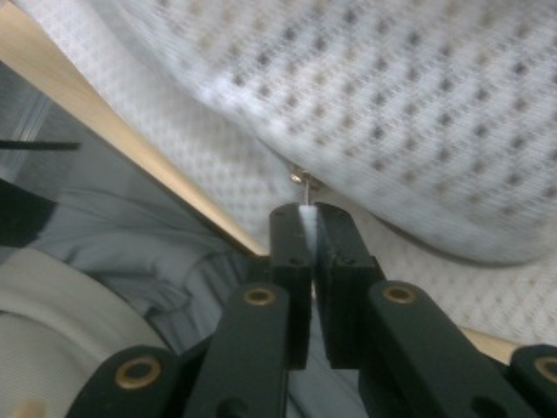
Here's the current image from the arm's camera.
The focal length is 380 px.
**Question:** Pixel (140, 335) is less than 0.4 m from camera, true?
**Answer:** Yes.

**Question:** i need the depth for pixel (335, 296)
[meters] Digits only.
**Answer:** 0.076

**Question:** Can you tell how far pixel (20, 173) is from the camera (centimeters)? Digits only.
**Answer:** 130.3

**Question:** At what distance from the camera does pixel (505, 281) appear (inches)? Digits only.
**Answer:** 6.0

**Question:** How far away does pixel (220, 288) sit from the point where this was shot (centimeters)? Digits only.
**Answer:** 23.9

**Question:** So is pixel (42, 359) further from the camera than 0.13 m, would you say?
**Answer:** Yes.

